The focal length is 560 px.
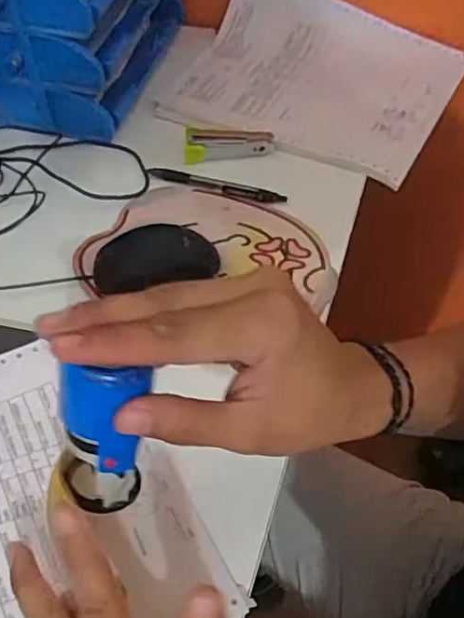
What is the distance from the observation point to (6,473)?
1.161 ft

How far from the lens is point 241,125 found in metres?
0.667

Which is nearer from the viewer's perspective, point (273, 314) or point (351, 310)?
point (273, 314)

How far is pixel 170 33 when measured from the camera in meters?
0.776

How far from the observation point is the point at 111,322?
0.249 m

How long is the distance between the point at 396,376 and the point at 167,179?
0.357m

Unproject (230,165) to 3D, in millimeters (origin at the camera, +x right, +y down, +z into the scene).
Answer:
(-6, -144, 632)

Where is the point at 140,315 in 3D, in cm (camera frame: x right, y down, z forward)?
(-4.2, 0.5, 25.4)

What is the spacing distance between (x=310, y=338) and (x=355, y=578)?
0.395 m

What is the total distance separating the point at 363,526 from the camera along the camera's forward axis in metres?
0.564

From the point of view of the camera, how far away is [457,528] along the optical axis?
58.6 centimetres

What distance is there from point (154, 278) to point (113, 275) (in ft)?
0.117

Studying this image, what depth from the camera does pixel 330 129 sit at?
2.111 feet

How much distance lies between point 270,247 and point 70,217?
0.195 meters

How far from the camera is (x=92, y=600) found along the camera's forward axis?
23.2 cm

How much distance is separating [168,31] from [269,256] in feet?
1.312

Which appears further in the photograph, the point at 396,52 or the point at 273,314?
the point at 396,52

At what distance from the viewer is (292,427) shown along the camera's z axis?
27.8cm

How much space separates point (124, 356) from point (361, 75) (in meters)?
0.573

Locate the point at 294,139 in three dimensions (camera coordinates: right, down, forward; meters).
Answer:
(0.061, -0.169, 0.636)
